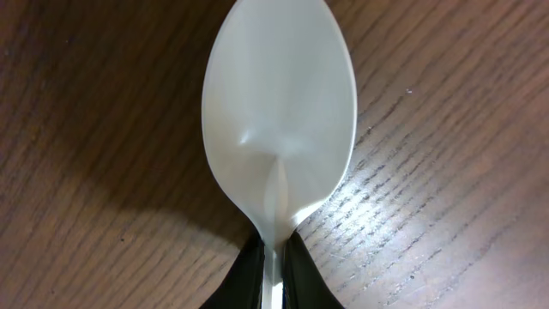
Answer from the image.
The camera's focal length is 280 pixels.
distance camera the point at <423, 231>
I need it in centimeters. 9.3
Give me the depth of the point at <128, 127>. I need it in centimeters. 7.5
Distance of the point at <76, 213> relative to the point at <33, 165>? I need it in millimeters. 18
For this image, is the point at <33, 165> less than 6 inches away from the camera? Yep.
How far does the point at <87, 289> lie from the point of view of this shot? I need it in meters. 0.099
